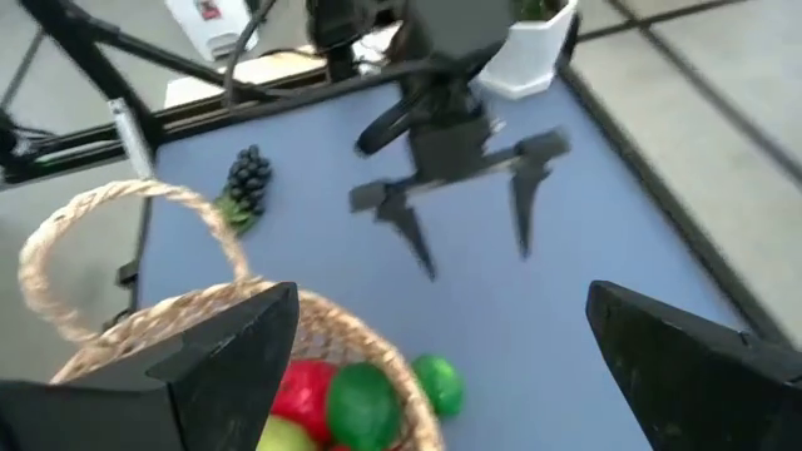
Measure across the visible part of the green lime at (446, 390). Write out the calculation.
Real size ≈ 6.5 cm
Edges: (428, 355), (458, 412)
Size in pixels = √((458 − 428)² + (412 − 355)²) = 64 px
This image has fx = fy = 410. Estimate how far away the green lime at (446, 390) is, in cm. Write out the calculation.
Distance from the camera = focal length × real size / size in pixels = 410 × 6.5 / 64 = 41.6 cm
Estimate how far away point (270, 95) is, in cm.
72.2
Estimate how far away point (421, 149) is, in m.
0.275
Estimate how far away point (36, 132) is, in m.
0.736
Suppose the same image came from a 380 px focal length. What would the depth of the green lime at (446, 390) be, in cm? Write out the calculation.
Distance from the camera = focal length × real size / size in pixels = 380 × 6.5 / 64 = 38.6 cm
